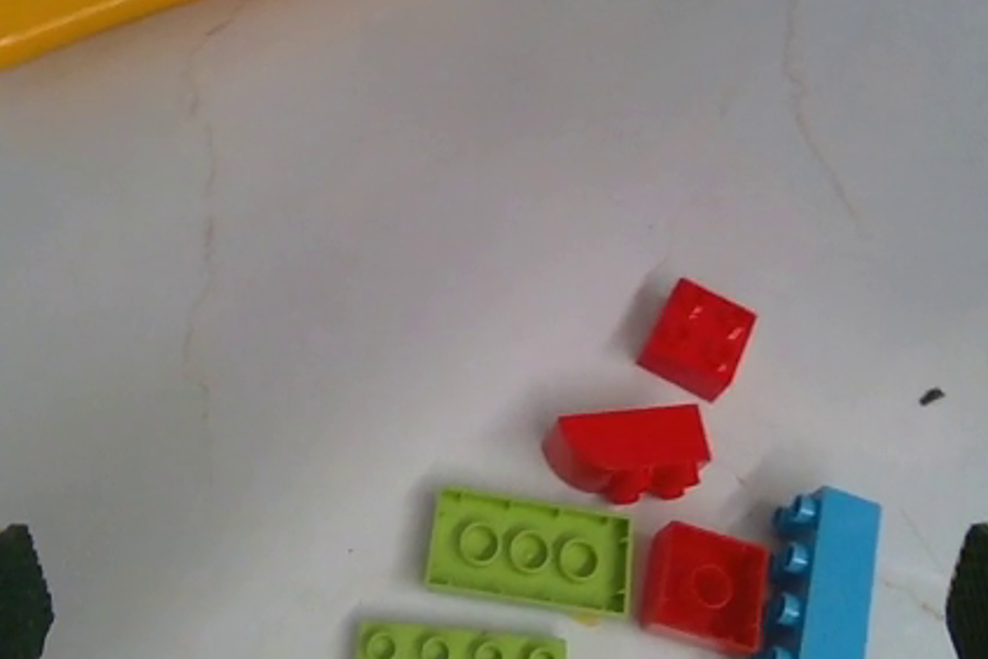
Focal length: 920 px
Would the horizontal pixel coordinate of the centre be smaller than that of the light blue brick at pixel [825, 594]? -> Yes
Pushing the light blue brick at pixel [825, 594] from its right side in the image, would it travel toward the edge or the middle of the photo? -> The middle
